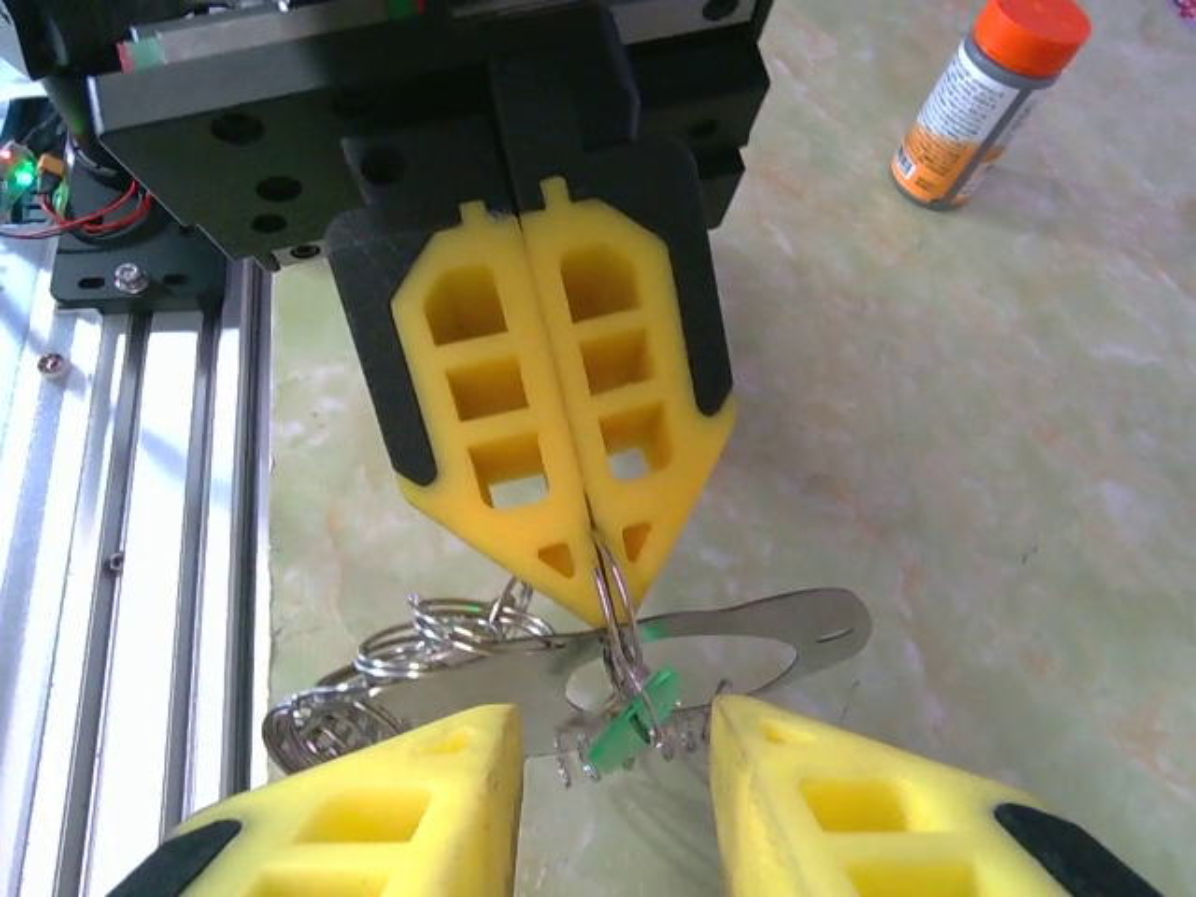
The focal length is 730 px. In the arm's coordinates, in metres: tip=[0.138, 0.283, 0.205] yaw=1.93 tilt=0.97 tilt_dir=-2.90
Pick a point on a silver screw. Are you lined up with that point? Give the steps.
Silver screw: at (131, 279)
Where the gripper would land if lowered vertically: (531, 822)
Gap right in the picture ~ -0.187 m
Gap up in the picture ~ 0.216 m
Picture right, in the arm's axes = (cos(yaw), sin(yaw)) = (cos(1.93), sin(1.93)) = (-0.352, 0.936)
Picture up, in the arm's axes = (-sin(yaw), cos(yaw)) = (-0.936, -0.352)
Move = gap right * picture right + gap up * picture up = -0.187 * (-0.352, 0.936) + 0.216 * (-0.936, -0.352) = (-0.136, -0.251) m
Target = tip + move = (0.138, 0.283) + (-0.136, -0.251) = (0.002, 0.032) m
Distance to move = sqrt((-0.136)**2 + (-0.251)**2) = 0.285 m
Lined up (within 0.02 m)? 0.285 >= 0.02, so no
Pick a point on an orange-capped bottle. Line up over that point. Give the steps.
Orange-capped bottle: at (1023, 42)
Where the gripper would land if lowered vertically: (531, 822)
Gap right in the picture ~ 0.221 m
Gap up in the picture ~ 0.330 m
Picture right, in the arm's axes = (cos(yaw), sin(yaw)) = (cos(1.93), sin(1.93)) = (-0.352, 0.936)
Picture up, in the arm's axes = (-sin(yaw), cos(yaw)) = (-0.936, -0.352)
Move = gap right * picture right + gap up * picture up = 0.221 * (-0.352, 0.936) + 0.330 * (-0.936, -0.352) = (-0.387, 0.091) m
Target = tip + move = (0.138, 0.283) + (-0.387, 0.091) = (-0.249, 0.374) m
Distance to move = sqrt((-0.387)**2 + 0.091**2) = 0.398 m
Lined up to begin with (within 0.02 m)? 0.398 >= 0.02, so no
